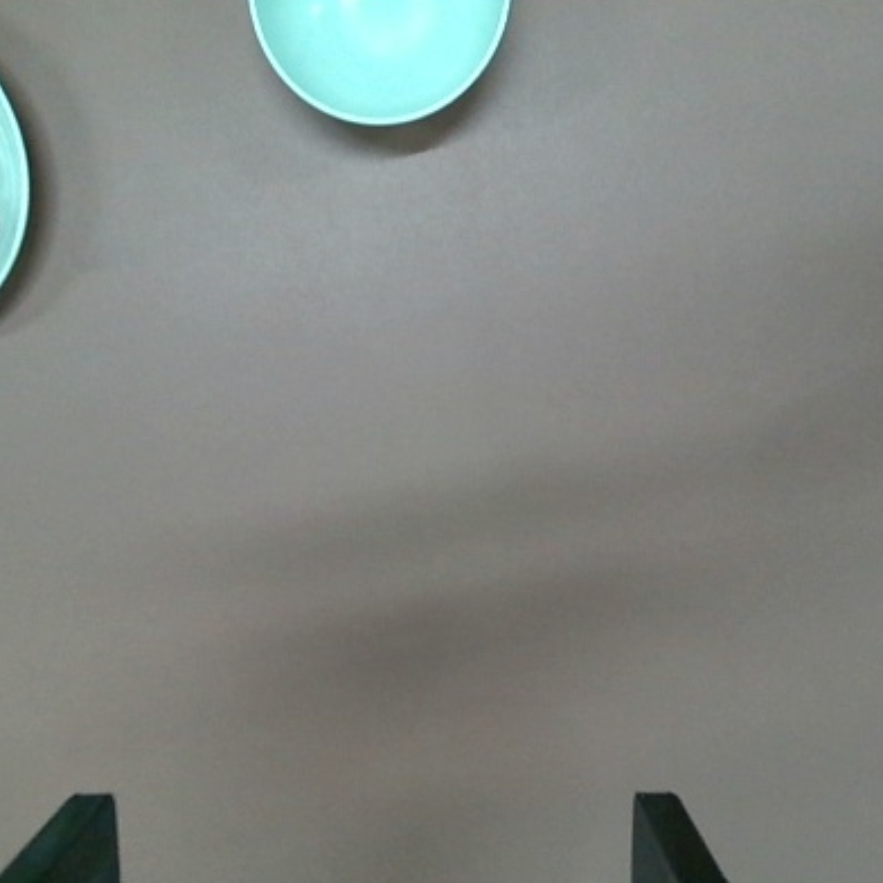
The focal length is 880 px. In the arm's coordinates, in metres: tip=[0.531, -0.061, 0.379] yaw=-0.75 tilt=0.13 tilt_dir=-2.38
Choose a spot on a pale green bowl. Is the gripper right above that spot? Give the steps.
Pale green bowl: pixel (377, 23)
Where the gripper would land: (419, 450)
Error right in the picture ≈ -0.018 m
Error up in the picture ≈ 0.242 m
Picture right, in the arm's axes = (cos(yaw), sin(yaw)) = (cos(-0.75), sin(-0.75)) = (0.732, -0.682)
Picture up, in the arm's axes = (-sin(yaw), cos(yaw)) = (0.682, 0.732)
Move = error right · picture right + error up · picture up = -0.018 · (0.732, -0.682) + 0.242 · (0.682, 0.732) = (0.152, 0.189) m
New position = tip + move = (0.531, -0.061) + (0.152, 0.189) = (0.683, 0.128) m
Distance to move = √(0.152² + 0.189²) = 0.243 m
Lined up (within 0.02 m)? 0.243 ≥ 0.02, so no
